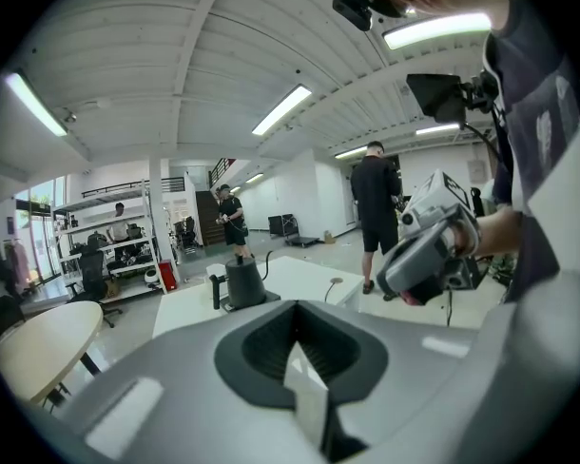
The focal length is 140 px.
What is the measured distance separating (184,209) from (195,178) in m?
1.860

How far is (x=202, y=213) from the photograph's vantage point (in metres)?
4.352

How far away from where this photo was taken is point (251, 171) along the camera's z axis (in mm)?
5139

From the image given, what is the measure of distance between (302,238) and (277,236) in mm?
944

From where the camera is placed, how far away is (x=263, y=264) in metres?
0.929

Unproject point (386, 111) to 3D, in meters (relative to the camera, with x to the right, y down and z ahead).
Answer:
(1.927, -2.406, 2.005)

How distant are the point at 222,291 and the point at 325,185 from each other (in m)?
4.052

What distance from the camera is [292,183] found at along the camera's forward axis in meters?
4.436

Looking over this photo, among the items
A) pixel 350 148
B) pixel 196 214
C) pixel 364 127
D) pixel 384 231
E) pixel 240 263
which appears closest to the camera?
pixel 240 263

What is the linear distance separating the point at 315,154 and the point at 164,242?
4221 mm

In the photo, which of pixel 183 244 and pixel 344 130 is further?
pixel 183 244

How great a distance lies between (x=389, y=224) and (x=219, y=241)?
4895mm

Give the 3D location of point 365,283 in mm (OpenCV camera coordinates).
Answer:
(891, 619, 1532)

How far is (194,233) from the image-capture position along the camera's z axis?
4548 mm

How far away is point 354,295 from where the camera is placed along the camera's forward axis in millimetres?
560

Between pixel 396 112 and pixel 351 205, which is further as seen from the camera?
pixel 351 205

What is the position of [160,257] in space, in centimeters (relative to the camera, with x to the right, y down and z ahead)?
(-252.1, 50.4, 222.6)

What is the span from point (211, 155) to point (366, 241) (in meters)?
3.501

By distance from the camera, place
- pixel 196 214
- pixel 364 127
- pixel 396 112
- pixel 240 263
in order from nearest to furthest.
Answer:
1. pixel 240 263
2. pixel 396 112
3. pixel 364 127
4. pixel 196 214

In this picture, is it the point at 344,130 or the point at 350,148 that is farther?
the point at 350,148

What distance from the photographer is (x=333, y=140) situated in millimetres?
3402

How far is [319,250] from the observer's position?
354.0cm

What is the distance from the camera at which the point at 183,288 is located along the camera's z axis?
2146 mm
